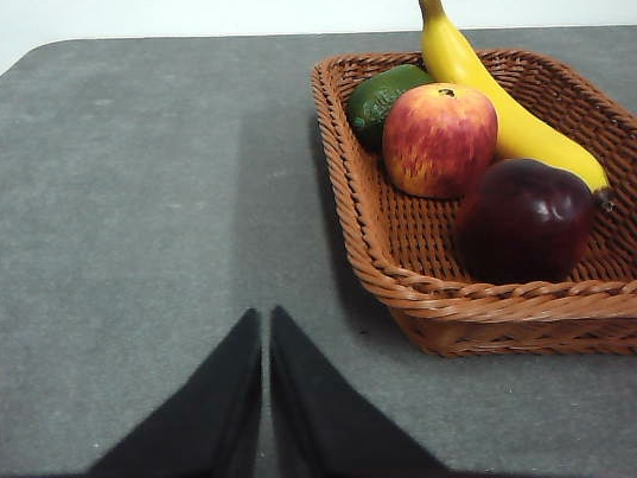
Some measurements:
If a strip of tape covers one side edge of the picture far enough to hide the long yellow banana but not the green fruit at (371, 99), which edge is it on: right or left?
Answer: right
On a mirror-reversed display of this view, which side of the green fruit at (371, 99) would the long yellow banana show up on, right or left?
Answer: left
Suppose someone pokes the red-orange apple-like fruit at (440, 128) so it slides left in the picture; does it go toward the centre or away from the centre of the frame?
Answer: toward the centre
